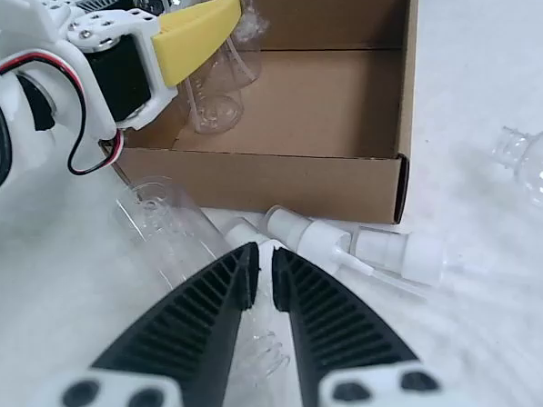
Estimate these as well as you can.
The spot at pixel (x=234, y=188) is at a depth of 26.6 centimeters.
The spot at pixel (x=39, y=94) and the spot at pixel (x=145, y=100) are 4.8 centimeters apart.
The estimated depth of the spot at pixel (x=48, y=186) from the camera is 32.2 centimeters.
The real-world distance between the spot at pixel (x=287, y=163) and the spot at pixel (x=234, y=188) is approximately 5.1 centimeters.
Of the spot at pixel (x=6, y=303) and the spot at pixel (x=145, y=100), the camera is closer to the spot at pixel (x=145, y=100).
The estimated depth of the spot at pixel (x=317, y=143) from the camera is 32.4 centimeters.
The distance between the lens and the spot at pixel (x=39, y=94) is 17.4 centimeters.
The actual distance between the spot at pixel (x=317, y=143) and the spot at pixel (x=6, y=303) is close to 24.1 centimeters.
